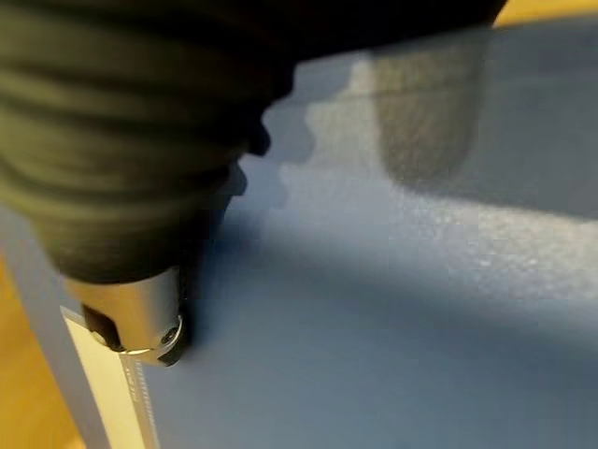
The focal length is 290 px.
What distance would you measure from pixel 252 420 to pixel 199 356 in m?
0.035

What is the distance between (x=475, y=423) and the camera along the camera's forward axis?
78 mm

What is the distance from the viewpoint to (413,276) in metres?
0.072

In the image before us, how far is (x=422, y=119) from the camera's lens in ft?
0.198

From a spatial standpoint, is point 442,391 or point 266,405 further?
point 266,405

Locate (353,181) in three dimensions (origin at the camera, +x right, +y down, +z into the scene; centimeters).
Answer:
(1.7, -1.4, 7.1)

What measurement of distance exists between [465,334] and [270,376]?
0.066m

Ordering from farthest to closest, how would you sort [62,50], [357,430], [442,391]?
1. [357,430]
2. [442,391]
3. [62,50]

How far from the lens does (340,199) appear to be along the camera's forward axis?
0.243ft

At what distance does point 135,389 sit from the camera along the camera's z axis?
0.504ft

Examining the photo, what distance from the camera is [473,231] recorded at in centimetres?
6.3

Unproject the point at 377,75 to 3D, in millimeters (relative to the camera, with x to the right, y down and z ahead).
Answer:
(19, -34, 62)

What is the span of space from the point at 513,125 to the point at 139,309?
0.357 feet

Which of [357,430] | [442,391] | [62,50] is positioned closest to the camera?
[62,50]

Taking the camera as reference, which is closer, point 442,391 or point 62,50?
point 62,50

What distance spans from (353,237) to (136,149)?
0.176 ft

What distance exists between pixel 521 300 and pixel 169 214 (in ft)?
0.279

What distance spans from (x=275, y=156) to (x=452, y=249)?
0.159 ft

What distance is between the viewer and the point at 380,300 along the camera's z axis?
78mm

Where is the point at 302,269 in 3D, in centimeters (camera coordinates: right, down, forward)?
(0.5, 0.9, 8.6)

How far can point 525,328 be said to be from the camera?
64 millimetres

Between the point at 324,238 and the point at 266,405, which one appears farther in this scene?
the point at 266,405

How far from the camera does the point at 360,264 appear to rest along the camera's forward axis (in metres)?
0.077
